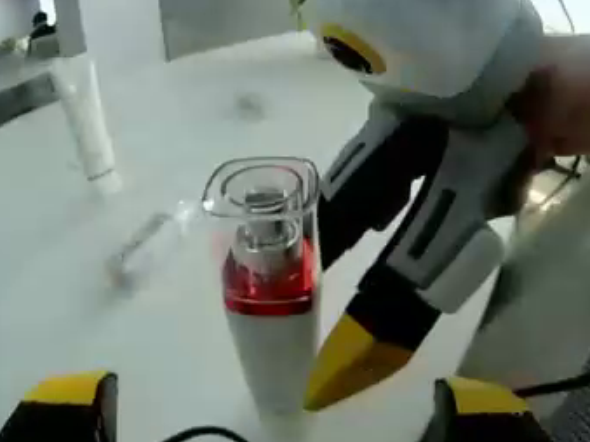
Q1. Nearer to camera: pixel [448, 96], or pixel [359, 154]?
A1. Pixel [448, 96].

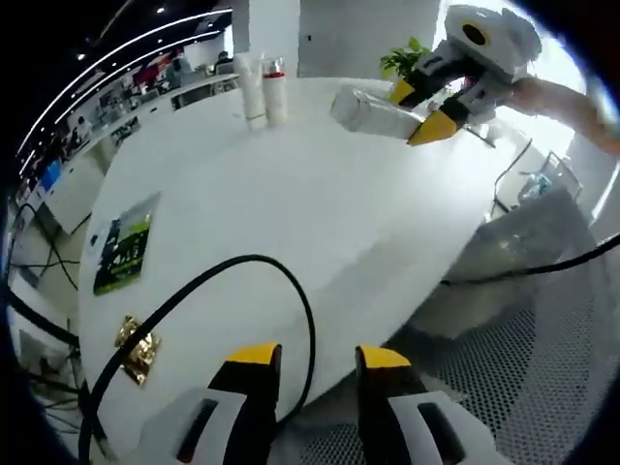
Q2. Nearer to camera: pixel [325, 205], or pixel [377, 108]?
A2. Pixel [377, 108].

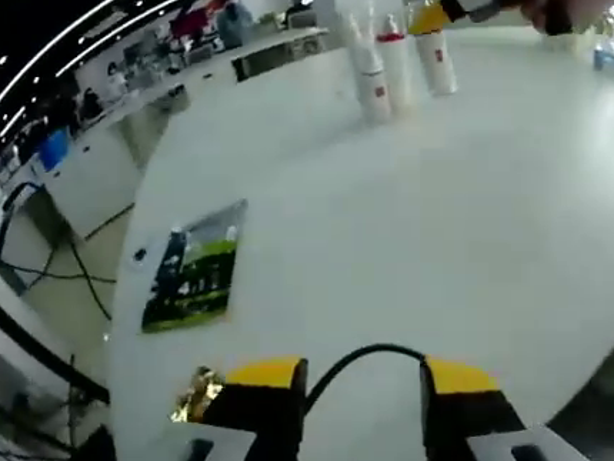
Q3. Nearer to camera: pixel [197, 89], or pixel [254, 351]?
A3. Pixel [254, 351].

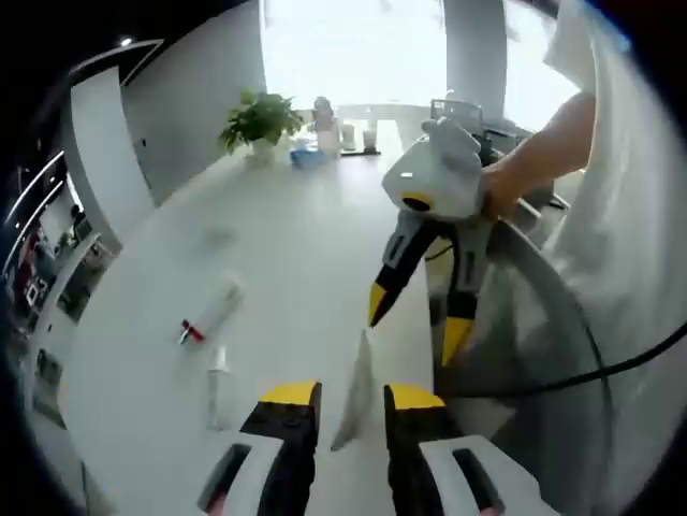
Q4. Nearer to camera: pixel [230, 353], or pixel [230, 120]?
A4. Pixel [230, 353].

